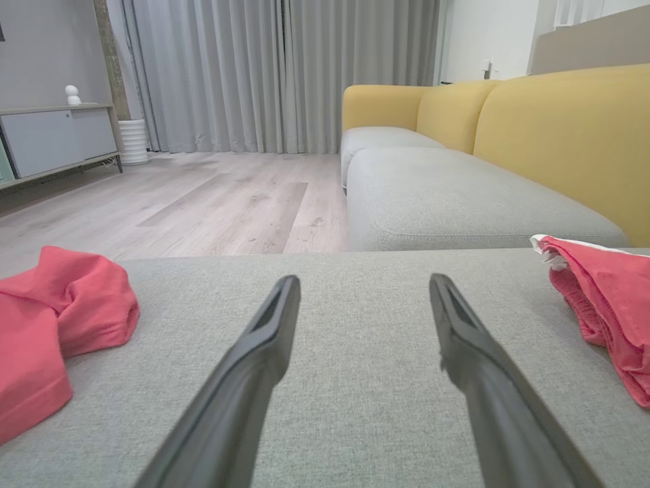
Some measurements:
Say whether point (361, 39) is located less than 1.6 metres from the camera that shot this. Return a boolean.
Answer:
False
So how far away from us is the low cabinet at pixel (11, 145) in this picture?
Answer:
1.796 metres.
